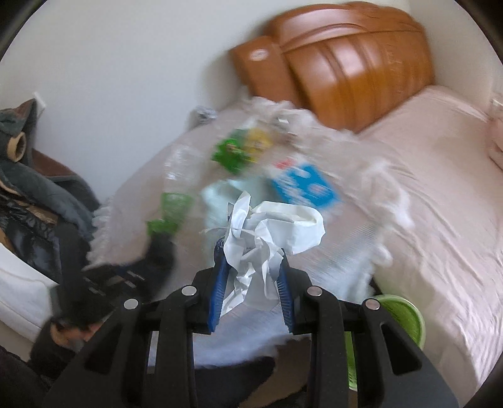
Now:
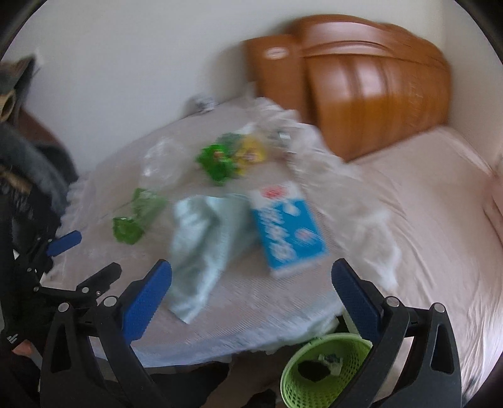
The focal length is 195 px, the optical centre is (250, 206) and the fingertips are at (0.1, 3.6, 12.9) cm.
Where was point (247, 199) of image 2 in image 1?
[262, 176]
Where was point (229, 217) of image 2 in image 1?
[251, 190]
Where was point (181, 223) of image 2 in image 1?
[212, 206]
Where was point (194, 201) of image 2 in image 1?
[219, 186]
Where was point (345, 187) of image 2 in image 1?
[345, 150]
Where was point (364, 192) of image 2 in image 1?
[362, 151]
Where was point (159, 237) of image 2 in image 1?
[192, 228]
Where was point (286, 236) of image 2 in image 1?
[302, 194]
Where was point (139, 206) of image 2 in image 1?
[169, 208]
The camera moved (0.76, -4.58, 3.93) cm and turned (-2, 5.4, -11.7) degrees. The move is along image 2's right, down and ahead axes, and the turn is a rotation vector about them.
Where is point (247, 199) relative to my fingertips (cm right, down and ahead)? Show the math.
In image 1: (262, 176)
Lens distortion: small
With the camera's turn undone = (262, 176) rotated by (2, -5.4, 11.7) degrees = (250, 170)
Disparity in y = 170 - 199 = -29 px
Pixels from centre = 170 - 206 = -36 px
Depth = (focal length * move down - pixels from centre * move ahead) / disparity = (195 * (-4.58) - (-36) * 3.93) / (-29) = (-893.1 - (-141.48)) / (-29) = -751.62 / (-29) = 25.9 cm
Right of the camera = (x - centre x) * depth / focal length = (247 - 250) * 25.9 / 195 = -0.4 cm
Down from the camera = (y - centre y) * depth / focal length = (199 - 206) * 25.9 / 195 = -0.9 cm
From the fingertips = (right, down, depth) - fingertips = (-0.4, -0.9, 25.9) - (0.1, 3.6, 12.9) = (-0.5, -4.5, 13.0) cm
Between the fingers? no
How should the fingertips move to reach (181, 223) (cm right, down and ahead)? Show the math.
In image 1: (212, 206)
Lens distortion: small
With the camera's turn undone = (212, 206) rotated by (2, -5.4, 11.7) degrees = (194, 189)
Disparity in y = 189 - 223 = -34 px
Pixels from centre = 189 - 206 = -17 px
Depth = (focal length * move down - pixels from centre * move ahead) / disparity = (195 * (-4.58) - (-17) * 3.93) / (-34) = (-893.1 - (-66.81)) / (-34) = -826.29 / (-34) = 24.3 cm
Right of the camera ≈ -9.0 cm
Down from the camera ≈ 2.2 cm
From the fingertips = (right, down, depth) - fingertips = (-9.0, 2.2, 24.3) - (0.1, 3.6, 12.9) = (-9.1, -1.4, 11.4) cm
Between the fingers? no
